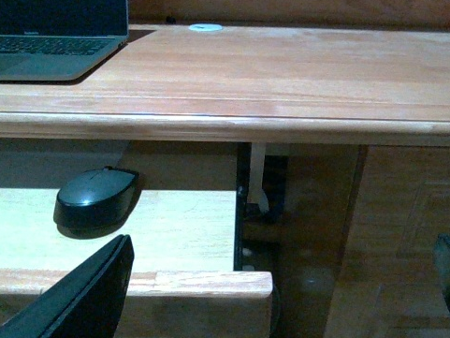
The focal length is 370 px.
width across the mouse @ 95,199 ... 6 cm.
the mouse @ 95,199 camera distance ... 31 cm.
